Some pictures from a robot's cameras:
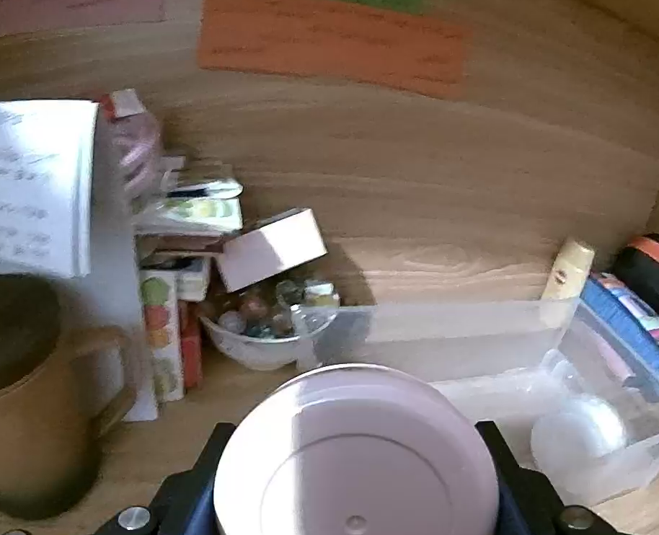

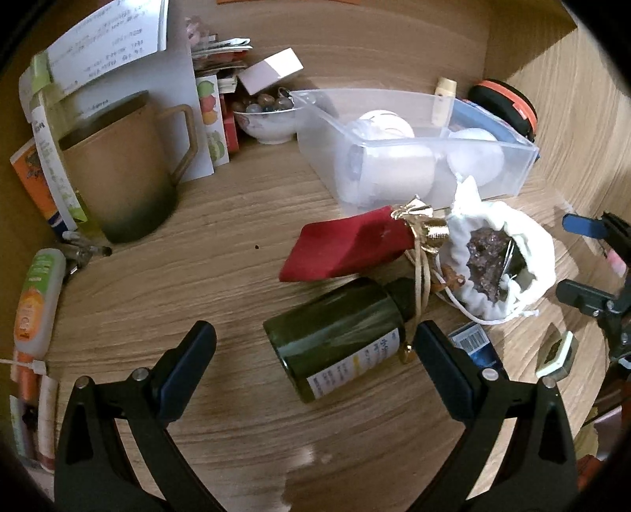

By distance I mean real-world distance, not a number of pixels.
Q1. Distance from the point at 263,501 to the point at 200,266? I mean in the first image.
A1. 202 mm

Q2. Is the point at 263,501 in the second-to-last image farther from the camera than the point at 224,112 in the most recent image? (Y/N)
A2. N

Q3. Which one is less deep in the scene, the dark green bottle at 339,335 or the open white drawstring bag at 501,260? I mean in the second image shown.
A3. the dark green bottle

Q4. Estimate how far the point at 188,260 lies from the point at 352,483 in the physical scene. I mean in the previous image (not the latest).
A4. 214 mm

